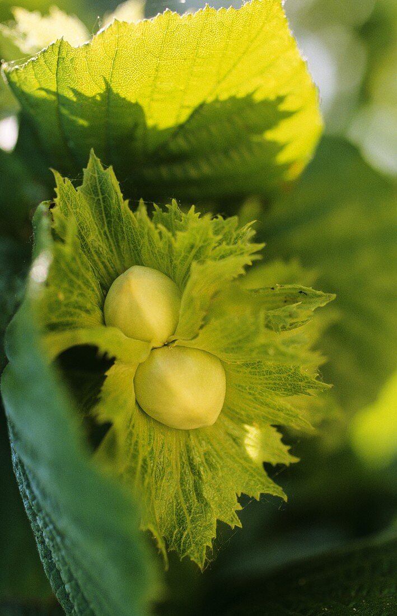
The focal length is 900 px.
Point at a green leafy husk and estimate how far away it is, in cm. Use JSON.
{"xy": [205, 322], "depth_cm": 15.9}
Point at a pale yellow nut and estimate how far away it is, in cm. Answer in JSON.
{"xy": [181, 387], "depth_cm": 15.5}
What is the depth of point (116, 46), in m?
0.167
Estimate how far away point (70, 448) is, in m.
0.119
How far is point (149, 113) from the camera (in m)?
0.184
